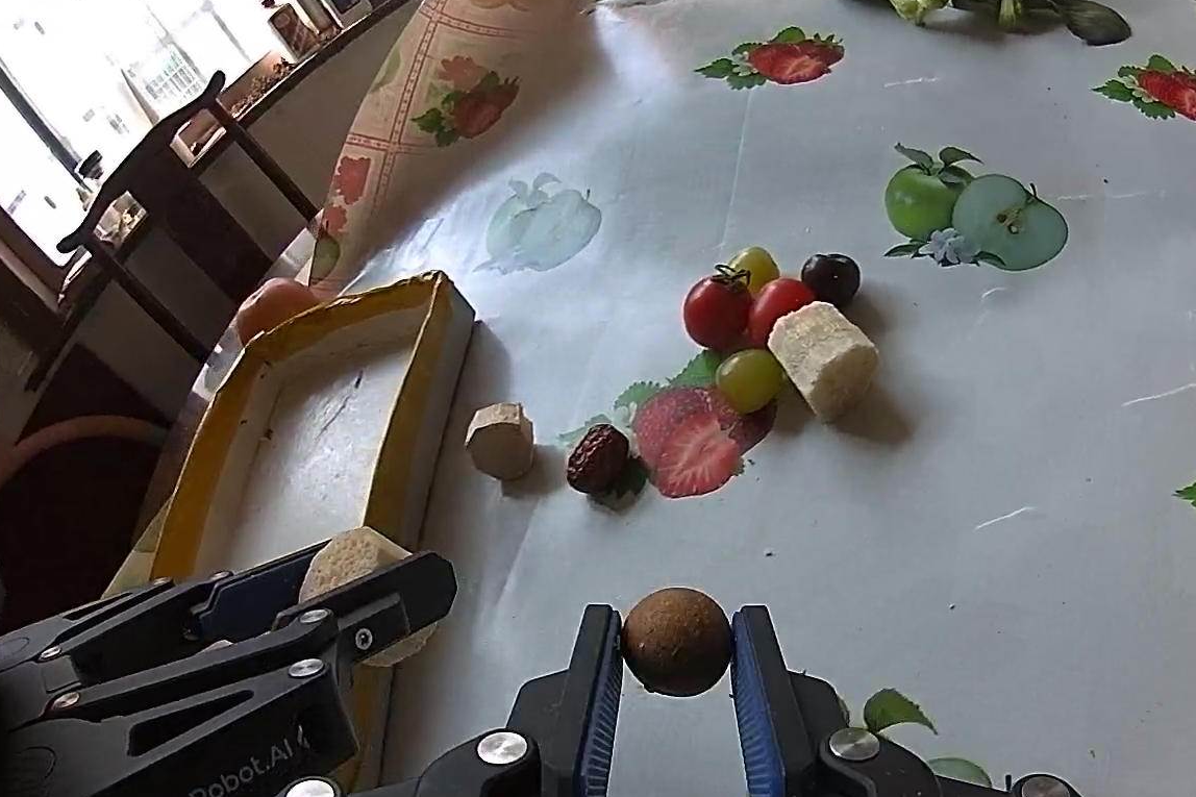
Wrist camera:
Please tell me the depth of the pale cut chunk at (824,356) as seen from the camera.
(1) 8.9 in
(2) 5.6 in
(1) 8.9 in
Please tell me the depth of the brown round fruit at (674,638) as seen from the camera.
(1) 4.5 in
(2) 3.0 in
(1) 4.5 in
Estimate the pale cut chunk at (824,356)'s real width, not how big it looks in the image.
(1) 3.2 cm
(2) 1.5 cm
(1) 3.2 cm
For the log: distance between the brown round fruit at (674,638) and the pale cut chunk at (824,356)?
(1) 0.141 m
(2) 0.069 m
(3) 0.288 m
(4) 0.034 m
(1) 0.141 m
